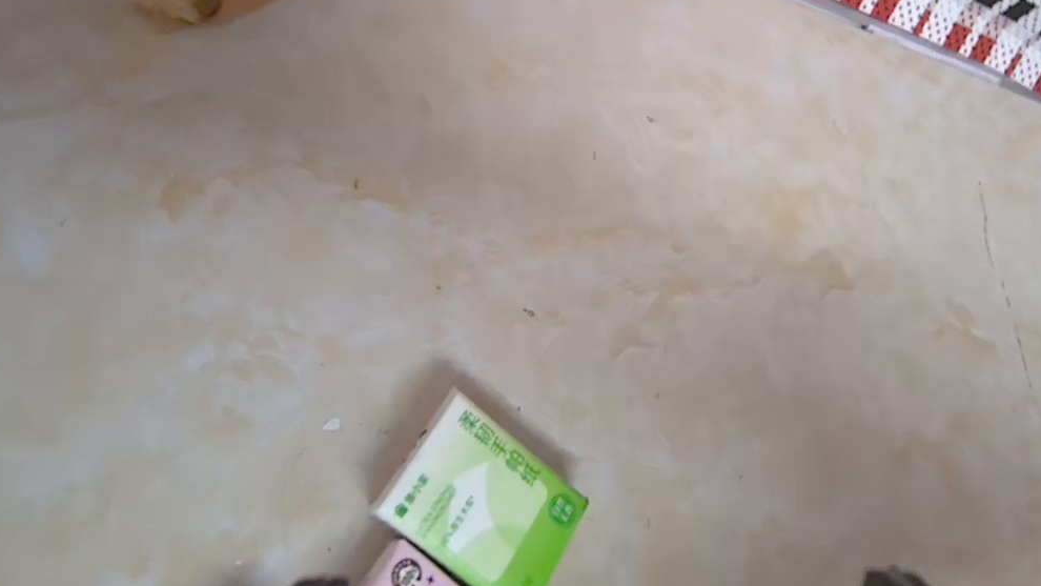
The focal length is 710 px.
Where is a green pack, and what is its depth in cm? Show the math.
Pixel: (484, 505)
Edge pixels: (414, 450), (558, 562)
Span in pixels = √((558 - 414)² + (562 - 450)²) = 182 px
Real span ≈ 7.2 cm
Depth = focal length × real span / span in pixels = 710 × 7.2 / 182 = 28.1 cm
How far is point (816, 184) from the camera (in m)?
0.469
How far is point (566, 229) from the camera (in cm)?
37.5
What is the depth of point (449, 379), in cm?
32.1
